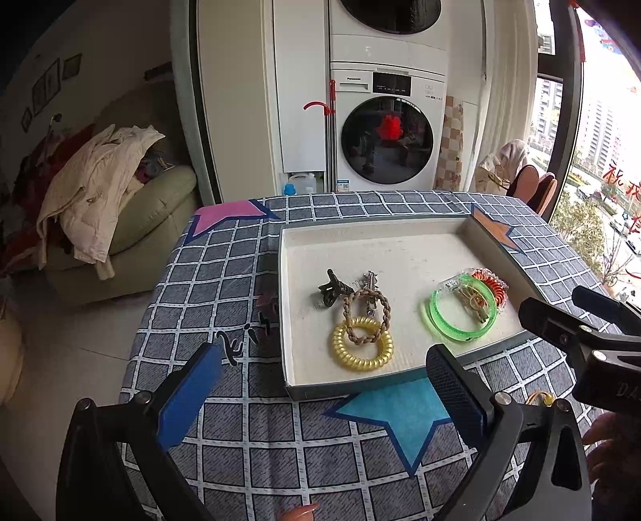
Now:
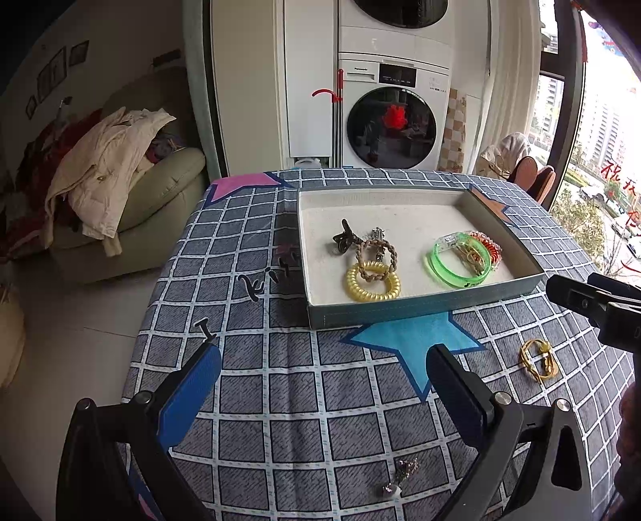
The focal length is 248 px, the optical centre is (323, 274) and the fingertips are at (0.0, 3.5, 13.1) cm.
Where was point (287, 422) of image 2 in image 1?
[269, 496]
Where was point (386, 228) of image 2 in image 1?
[379, 270]
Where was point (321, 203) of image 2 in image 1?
[308, 241]
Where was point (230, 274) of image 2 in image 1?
[208, 330]
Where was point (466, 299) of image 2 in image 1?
[467, 356]
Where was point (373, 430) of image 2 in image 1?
[357, 505]
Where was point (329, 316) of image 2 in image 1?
[311, 393]
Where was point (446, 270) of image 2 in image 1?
[446, 323]
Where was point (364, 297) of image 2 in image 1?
[351, 364]
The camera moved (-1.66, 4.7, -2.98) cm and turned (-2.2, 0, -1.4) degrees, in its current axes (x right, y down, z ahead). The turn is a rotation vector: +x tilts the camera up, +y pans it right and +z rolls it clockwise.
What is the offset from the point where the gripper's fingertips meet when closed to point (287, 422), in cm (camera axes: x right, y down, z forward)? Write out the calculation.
In image 1: (269, 496)
Lens distortion: too large to triangulate
Depth by eye ≈ 16.0 cm
Right of the camera ≈ -2.7 cm
Down from the camera ≈ 11.0 cm
Offset = (right, down, depth) − fingertips = (-2.7, 11.0, 16.0) − (0.0, 3.5, 13.1) = (-2.7, 7.5, 2.9) cm
Is that point where the fingertips would close? no
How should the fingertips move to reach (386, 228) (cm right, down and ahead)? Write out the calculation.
In image 1: (379, 270)
Lens distortion: small
Without the rotation = (379, 270) rotated by (2.2, 0, 1.4) degrees = (379, 262)
Disparity in y = 262 − 228 = 34 px
Pixels from centre = 262 − 274 = -12 px
Depth = (focal length × move down − pixels from centre × move ahead) / disparity = (248 × 4.7 − (-12) × (-2.98)) / 34 = (1165.6 − 35.76) / 34 = 1129.84 / 34 = 33.2 cm
Right of the camera ≈ 8.8 cm
Down from the camera ≈ -6.3 cm
Offset = (right, down, depth) − fingertips = (8.8, -6.3, 33.2) − (0.0, 3.5, 13.1) = (8.8, -9.8, 20.1) cm
Is that point where the fingertips would close? no
